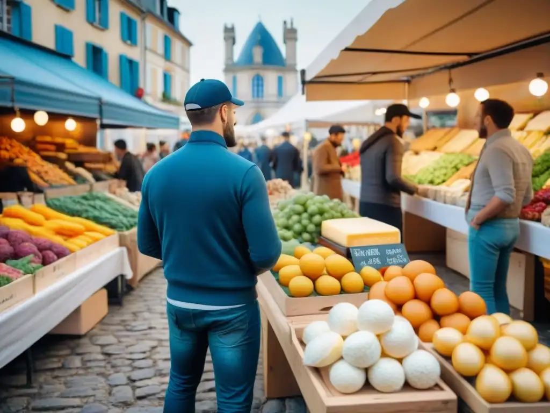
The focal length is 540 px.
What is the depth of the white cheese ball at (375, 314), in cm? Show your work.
Edge pixels: (357, 317), (394, 317)
Physical span ≈ 14.5 cm
Span in the image = 394 - 357 = 37 px
Distance = focal length * physical span / span in the image = 540 * 14.5 / 37 = 211.6 cm
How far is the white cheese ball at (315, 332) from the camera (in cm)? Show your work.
Edge pixels: (302, 338), (327, 323)
Physical span ≈ 12.9 cm
Span in the image = sqrt((327 - 302)^2 + (338 - 323)^2) = 29 px
Distance = focal length * physical span / span in the image = 540 * 12.9 / 29 = 240.2 cm
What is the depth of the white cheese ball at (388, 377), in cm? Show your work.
Edge pixels: (367, 375), (405, 375)
Physical span ≈ 13.7 cm
Span in the image = 405 - 367 = 38 px
Distance = focal length * physical span / span in the image = 540 * 13.7 / 38 = 194.7 cm
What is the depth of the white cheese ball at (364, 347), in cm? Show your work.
Edge pixels: (342, 349), (381, 349)
Physical span ≈ 14.6 cm
Span in the image = 381 - 342 = 39 px
Distance = focal length * physical span / span in the image = 540 * 14.6 / 39 = 202.2 cm
